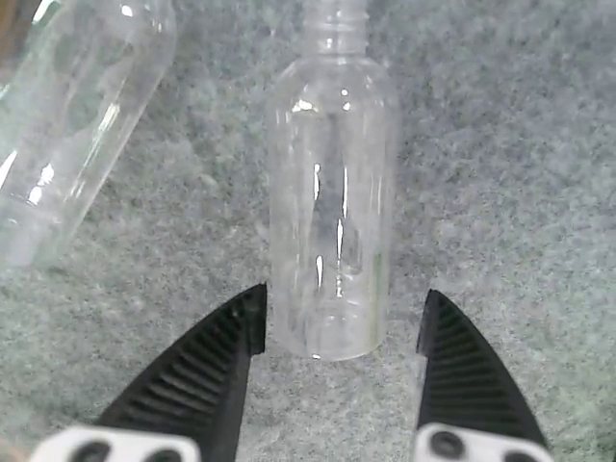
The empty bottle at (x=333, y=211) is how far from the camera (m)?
0.171 meters
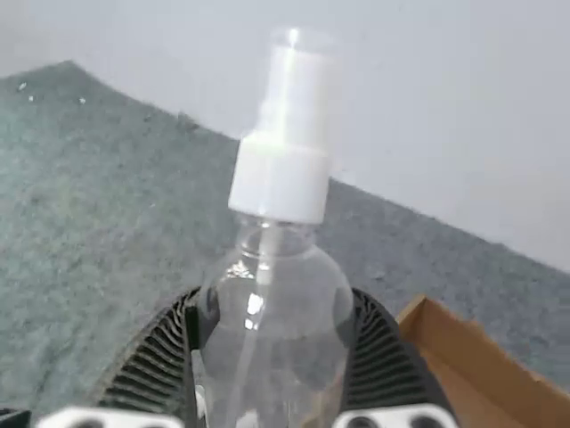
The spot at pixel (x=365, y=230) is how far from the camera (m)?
0.496 meters
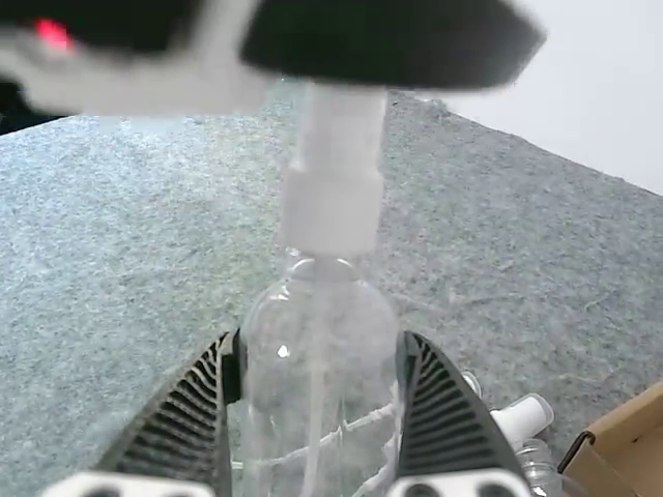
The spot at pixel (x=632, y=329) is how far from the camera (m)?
0.355 meters
